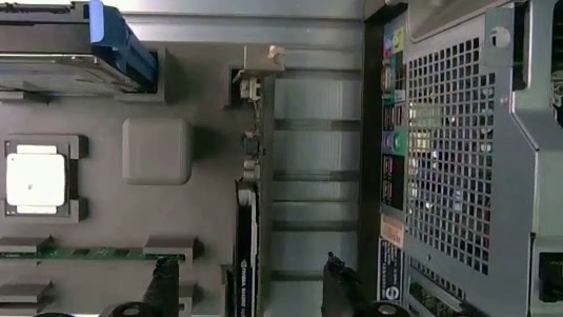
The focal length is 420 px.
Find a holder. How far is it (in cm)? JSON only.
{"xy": [156, 153], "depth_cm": 17.6}
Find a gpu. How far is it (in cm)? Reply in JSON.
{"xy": [245, 236], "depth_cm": 24.4}
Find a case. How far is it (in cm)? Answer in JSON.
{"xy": [465, 133], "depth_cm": 20.4}
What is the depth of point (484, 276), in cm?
18.8
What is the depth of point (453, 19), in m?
0.218
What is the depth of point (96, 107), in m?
0.311
